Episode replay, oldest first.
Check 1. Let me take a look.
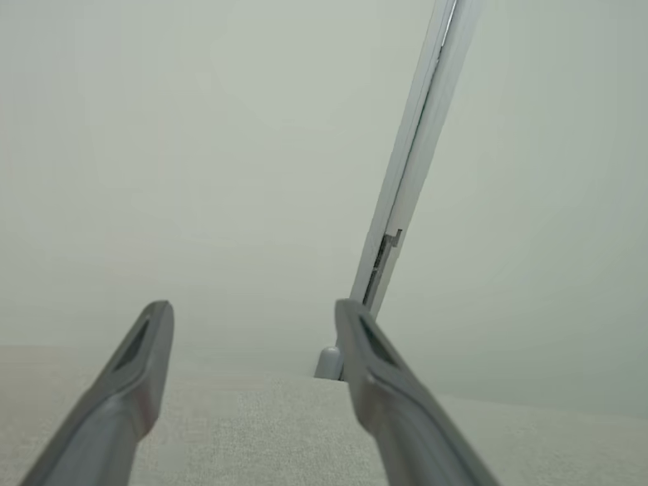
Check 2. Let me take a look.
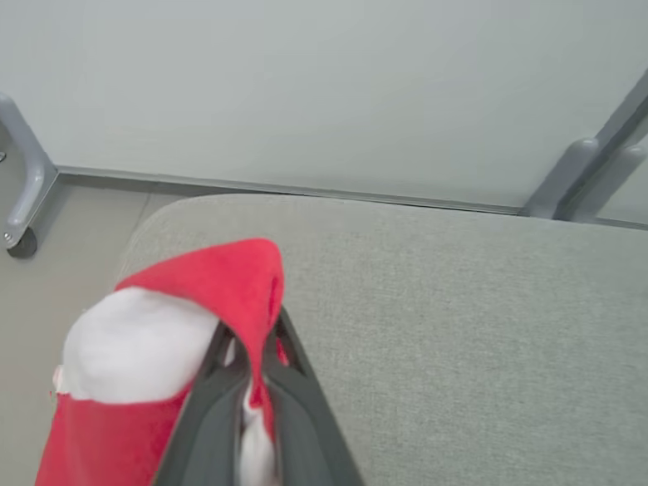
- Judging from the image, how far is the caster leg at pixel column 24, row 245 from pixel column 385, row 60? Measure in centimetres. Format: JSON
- {"result_cm": 71}
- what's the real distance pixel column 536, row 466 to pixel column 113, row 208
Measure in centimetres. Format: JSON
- {"result_cm": 82}
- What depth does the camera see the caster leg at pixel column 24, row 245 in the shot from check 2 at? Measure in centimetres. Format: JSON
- {"result_cm": 71}
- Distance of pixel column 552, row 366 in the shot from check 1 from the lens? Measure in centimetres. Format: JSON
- {"result_cm": 92}
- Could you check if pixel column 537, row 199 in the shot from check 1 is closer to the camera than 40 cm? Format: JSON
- {"result": false}
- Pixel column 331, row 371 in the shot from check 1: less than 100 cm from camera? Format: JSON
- {"result": true}
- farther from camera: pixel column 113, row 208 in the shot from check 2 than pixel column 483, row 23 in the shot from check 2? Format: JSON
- {"result": true}
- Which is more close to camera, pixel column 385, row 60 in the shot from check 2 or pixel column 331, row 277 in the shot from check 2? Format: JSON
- {"result": "pixel column 331, row 277 in the shot from check 2"}
